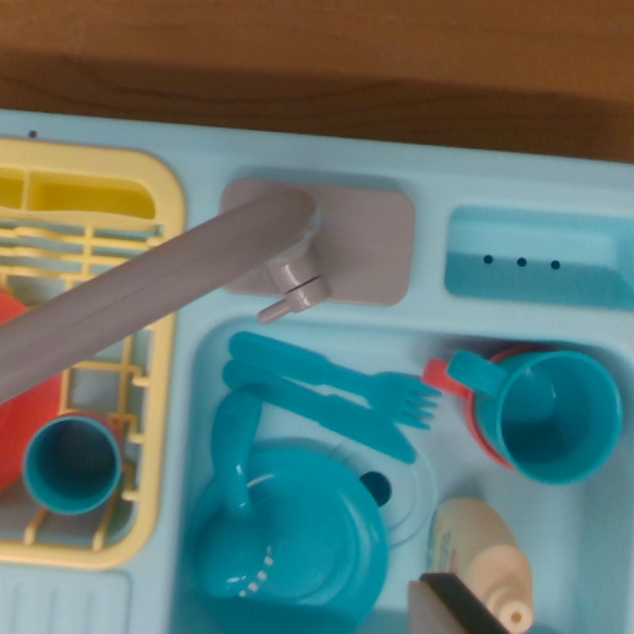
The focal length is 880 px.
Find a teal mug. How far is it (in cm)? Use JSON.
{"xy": [549, 406], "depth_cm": 42.5}
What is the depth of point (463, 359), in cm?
38.8
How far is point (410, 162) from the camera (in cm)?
38.6
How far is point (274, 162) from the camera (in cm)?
38.8
